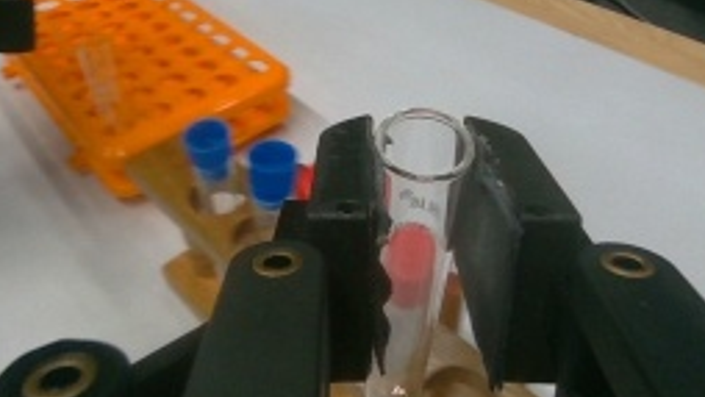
**Question:** Actual length of the blue cap @ x=273, y=154, please. (Unit: inches) Use a full sentence.
**Answer:** Judging from the image, the blue cap @ x=273, y=154 is about 0.8 inches long.

**Question:** Does the blue cap @ x=273, y=154 measure less than 1 inch from side to side? Return a boolean.
**Answer:** True

**Question:** Seen from the camera, which is farther off, the orange rack or the blue cap @ x=273, y=154? Use a full sentence.
**Answer:** As for the orange rack and the blue cap @ x=273, y=154, the farther away is the orange rack.

